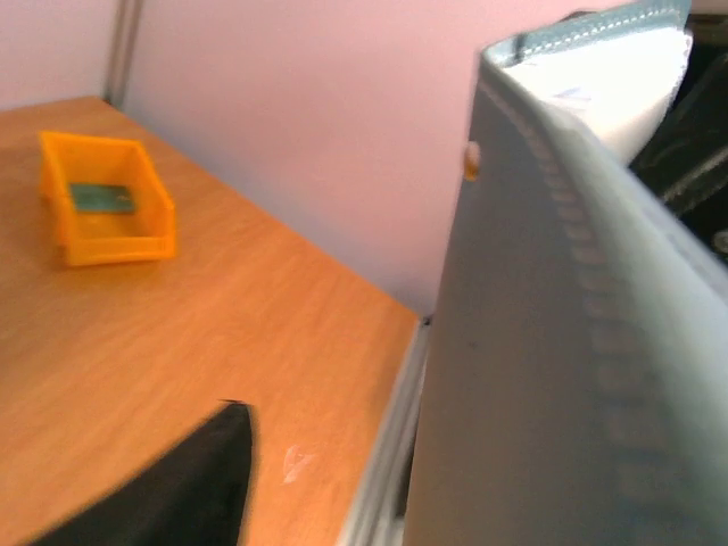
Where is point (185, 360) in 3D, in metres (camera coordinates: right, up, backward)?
(-0.200, -0.103, -0.508)

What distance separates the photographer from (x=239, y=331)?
574 millimetres

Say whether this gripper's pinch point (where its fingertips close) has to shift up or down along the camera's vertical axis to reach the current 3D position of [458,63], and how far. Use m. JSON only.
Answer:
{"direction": "up", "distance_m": 0.324}

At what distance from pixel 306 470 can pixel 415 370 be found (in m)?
0.254

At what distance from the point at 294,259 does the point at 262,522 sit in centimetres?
67.5

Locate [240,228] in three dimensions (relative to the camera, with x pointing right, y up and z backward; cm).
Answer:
(-19.4, 6.7, -72.0)

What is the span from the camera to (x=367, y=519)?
0.479m

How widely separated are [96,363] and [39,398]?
5.8 centimetres

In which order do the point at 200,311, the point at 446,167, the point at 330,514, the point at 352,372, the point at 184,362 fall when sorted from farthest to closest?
1. the point at 446,167
2. the point at 352,372
3. the point at 200,311
4. the point at 184,362
5. the point at 330,514

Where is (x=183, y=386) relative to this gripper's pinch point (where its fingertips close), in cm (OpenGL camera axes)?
(-19.4, -9.4, -38.9)

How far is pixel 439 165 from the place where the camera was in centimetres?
69.9

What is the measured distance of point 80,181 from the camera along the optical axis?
0.604m

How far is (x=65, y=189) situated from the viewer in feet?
1.618

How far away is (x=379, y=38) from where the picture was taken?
63.9 centimetres

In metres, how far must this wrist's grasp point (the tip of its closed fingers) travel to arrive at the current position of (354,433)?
0.483

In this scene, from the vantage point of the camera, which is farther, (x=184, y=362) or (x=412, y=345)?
(x=412, y=345)

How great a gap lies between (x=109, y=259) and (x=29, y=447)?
22.0cm

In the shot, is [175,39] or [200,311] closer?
[200,311]

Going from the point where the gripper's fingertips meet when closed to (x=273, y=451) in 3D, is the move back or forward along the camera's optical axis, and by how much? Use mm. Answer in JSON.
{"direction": "back", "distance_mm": 23}

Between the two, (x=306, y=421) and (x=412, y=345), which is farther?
(x=412, y=345)

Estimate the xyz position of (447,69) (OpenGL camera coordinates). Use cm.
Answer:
(12.4, 28.4, -63.0)

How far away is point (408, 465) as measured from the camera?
553mm

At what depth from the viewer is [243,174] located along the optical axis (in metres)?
0.810

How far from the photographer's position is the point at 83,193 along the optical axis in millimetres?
598

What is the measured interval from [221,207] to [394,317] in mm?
339

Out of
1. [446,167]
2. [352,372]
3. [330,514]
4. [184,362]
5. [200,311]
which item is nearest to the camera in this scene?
[330,514]

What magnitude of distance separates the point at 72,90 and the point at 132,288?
434 millimetres
